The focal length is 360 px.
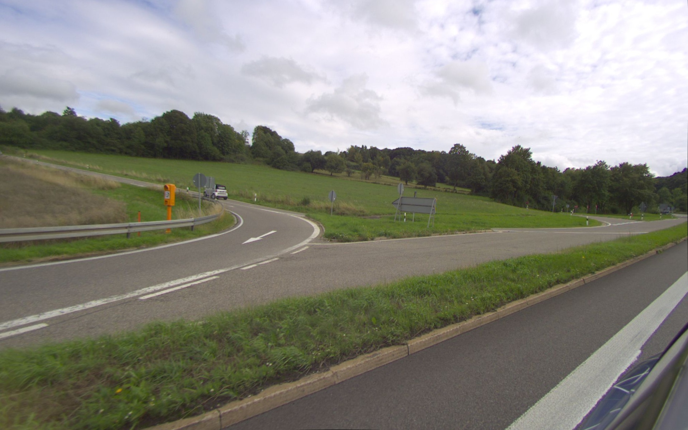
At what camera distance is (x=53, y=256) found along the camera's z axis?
9230 millimetres

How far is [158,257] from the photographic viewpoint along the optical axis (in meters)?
9.86

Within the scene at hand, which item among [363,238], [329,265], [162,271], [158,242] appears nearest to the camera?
[162,271]

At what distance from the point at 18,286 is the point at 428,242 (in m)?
12.9

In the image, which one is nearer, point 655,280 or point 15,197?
point 655,280

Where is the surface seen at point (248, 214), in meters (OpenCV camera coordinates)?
(-6.69, 0.28, 26.16)

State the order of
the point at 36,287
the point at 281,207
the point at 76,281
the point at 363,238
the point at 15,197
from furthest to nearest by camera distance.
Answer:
the point at 281,207 > the point at 15,197 > the point at 363,238 > the point at 76,281 > the point at 36,287

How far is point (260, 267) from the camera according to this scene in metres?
8.37

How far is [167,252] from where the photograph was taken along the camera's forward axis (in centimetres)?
1074

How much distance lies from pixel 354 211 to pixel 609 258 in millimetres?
26164

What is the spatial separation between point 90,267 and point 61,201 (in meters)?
23.2

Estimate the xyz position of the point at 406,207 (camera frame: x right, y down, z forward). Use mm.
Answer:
(4446, -225, 23522)

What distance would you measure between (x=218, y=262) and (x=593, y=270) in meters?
9.01

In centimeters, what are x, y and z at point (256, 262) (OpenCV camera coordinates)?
(-218, 129, 932)

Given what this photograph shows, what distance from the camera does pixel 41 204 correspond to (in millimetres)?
24026

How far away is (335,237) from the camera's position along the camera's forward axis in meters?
15.2

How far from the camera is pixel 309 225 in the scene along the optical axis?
21093 millimetres

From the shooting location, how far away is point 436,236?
18157 millimetres

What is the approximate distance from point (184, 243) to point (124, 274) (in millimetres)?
5313

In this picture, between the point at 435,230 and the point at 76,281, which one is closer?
the point at 76,281

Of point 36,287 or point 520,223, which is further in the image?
point 520,223

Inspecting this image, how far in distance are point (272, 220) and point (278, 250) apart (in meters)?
12.0

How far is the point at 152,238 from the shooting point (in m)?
12.6
